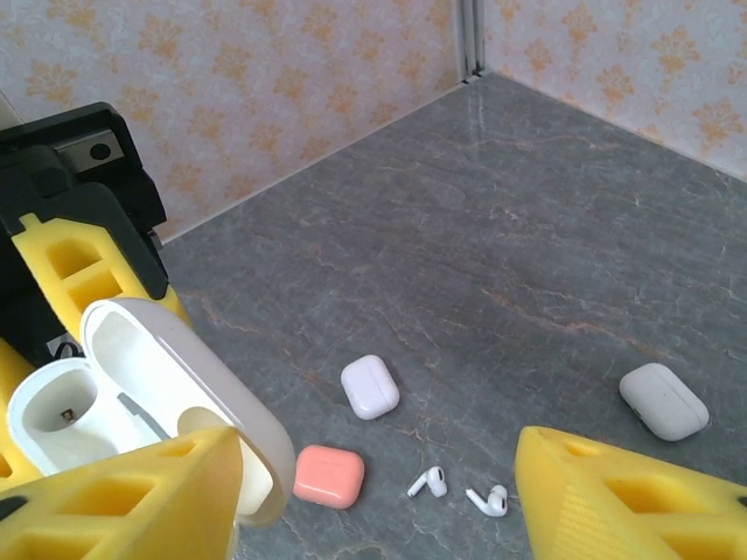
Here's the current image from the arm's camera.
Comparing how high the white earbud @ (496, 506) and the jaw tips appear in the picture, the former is lower.
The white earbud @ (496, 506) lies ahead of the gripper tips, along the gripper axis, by 0.160 meters.
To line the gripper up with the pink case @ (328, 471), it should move 0.041 meters left and 0.237 meters down.
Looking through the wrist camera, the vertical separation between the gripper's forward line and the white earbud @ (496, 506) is 0.230 meters down.
